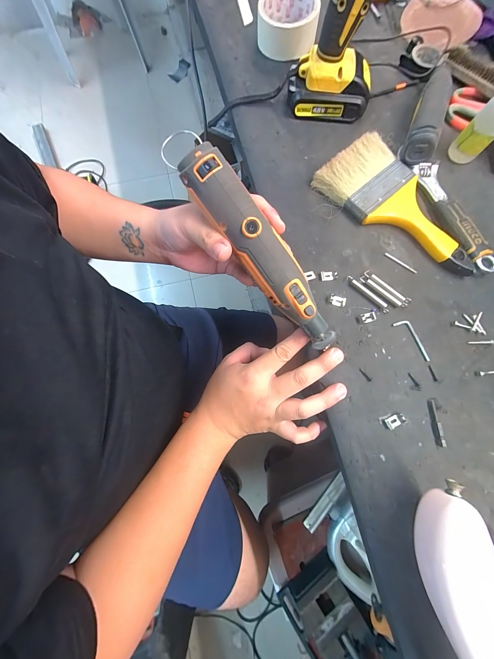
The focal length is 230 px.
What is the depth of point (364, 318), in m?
0.277
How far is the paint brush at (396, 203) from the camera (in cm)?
30.3
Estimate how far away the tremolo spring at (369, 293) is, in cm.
28.6
